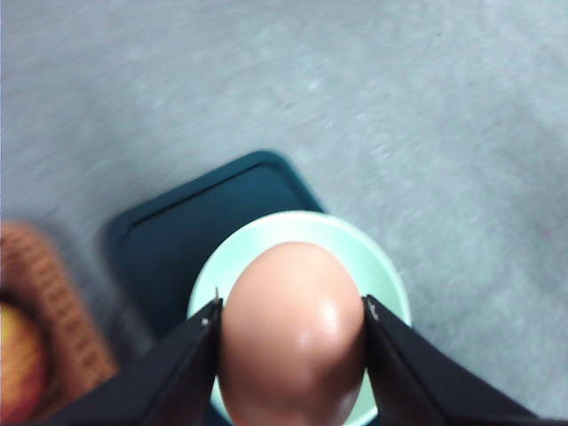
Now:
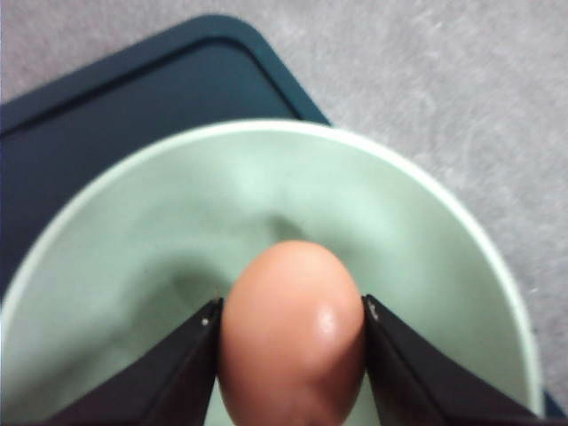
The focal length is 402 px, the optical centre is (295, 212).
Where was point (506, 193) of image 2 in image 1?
[420, 251]
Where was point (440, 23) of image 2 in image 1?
[387, 154]
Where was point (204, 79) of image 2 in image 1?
[257, 185]
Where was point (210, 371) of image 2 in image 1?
on the gripper
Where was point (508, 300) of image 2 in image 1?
[398, 295]
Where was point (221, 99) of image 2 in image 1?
[265, 196]
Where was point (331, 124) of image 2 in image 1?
[323, 212]
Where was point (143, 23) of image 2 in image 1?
[223, 153]
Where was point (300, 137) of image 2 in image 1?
[310, 222]
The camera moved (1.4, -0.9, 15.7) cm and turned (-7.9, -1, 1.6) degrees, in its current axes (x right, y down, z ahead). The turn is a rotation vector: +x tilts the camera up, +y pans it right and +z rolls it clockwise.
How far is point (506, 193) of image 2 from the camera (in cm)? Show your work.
Same point in image 1: (420, 251)
Lens distortion: small
Without the rotation = (420, 251) rotated by (7.9, 1, -1.6) degrees = (428, 192)
Shift in x = 428 − 506 = -78 px
Pixels from centre = 428 − 295 = 133 px
Depth = (focal length × move right − pixels from centre × move ahead) / shift = (402 × 1.4 − 133 × 15.7) / (-78) = (562.8 − 2088.1) / (-78) = -1525.3 / (-78) = 19.6 cm
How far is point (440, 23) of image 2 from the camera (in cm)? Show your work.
Same point in image 1: (387, 154)
Lens distortion: small
Without the rotation = (387, 154) rotated by (7.9, 1, -1.6) degrees = (395, 93)
Shift in y = 93 − 23 = 70 px
Pixels from centre = 93 − 212 = -119 px
Depth = (focal length × move down − pixels from centre × move ahead) / shift = (402 × (-0.9) − (-119) × 15.7) / 70 = (-361.8 − (-1868.3)) / 70 = 1506.5 / 70 = 21.5 cm
